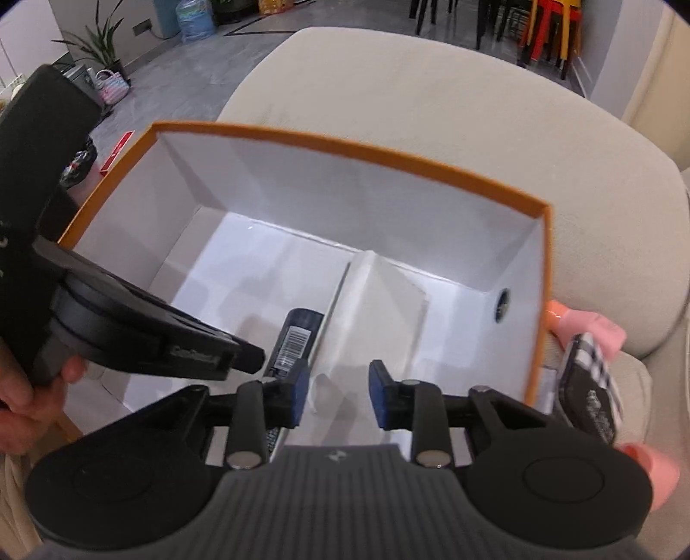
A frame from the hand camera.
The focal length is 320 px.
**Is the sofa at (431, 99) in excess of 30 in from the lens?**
Nope.

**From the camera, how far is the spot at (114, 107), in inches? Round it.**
Approx. 57 in.

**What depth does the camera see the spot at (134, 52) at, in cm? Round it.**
Approx. 162 cm.

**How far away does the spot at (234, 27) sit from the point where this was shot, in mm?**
Approx. 2008 mm.

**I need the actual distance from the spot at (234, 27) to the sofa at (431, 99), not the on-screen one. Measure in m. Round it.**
Approx. 2.95 m.

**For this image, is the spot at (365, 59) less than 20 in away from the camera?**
Yep.

